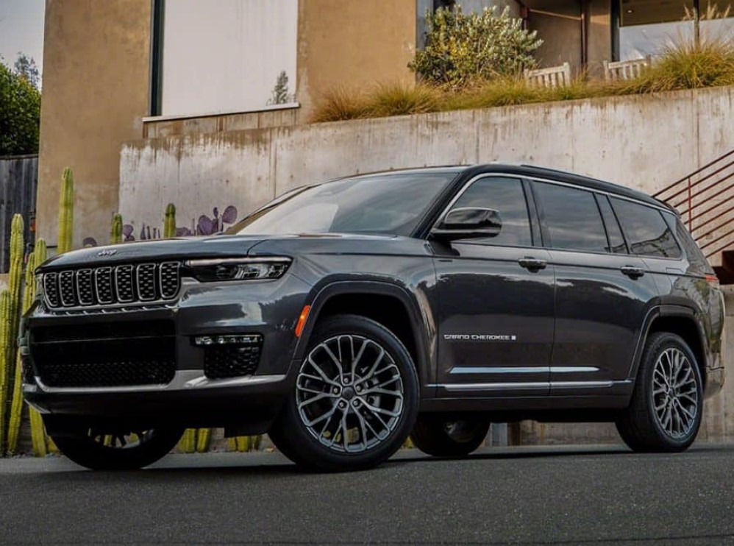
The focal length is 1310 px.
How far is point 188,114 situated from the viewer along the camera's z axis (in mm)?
20062

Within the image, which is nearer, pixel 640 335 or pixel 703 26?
pixel 640 335

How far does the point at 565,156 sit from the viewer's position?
1555cm

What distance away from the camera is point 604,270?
810cm

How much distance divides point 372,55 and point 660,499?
14.1 meters

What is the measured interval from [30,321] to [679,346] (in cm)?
433

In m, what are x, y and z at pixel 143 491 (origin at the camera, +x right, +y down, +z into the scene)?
(-0.96, 0.94, 5.66)

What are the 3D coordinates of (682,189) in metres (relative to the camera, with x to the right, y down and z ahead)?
(3.51, -0.93, 14.62)

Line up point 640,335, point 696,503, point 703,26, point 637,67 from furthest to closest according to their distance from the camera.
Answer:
point 703,26, point 637,67, point 640,335, point 696,503

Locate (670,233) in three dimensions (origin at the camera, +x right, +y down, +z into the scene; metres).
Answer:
(2.14, -0.28, 9.29)

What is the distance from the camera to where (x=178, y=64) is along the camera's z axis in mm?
20375

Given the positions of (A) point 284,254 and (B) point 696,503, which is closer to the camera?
(B) point 696,503

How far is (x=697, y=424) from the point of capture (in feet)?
28.5

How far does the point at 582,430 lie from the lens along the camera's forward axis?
12.7 metres

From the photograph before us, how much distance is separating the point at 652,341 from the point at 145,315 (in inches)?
147

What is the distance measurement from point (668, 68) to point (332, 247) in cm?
1022

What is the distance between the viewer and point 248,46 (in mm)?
19797

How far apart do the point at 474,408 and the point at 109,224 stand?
44.7ft

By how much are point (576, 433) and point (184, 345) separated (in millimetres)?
7376

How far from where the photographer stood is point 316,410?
6.33 m

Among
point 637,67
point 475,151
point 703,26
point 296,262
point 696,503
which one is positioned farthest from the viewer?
point 703,26

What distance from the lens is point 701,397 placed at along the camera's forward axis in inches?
349

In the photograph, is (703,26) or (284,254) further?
(703,26)
